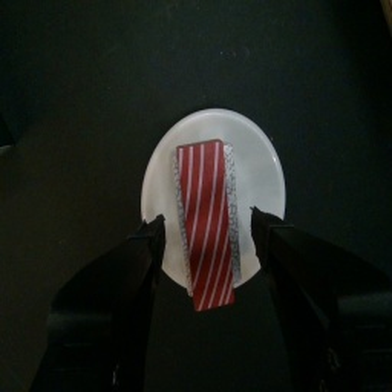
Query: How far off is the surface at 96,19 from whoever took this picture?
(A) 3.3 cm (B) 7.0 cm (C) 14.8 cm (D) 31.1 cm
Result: C
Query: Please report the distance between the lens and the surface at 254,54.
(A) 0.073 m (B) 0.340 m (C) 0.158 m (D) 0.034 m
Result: C
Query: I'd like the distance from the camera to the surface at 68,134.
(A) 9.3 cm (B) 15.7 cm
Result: B
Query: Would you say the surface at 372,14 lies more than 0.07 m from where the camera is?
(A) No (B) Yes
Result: B
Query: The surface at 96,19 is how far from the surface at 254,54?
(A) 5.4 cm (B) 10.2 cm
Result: B
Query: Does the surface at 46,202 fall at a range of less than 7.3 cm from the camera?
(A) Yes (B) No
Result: B
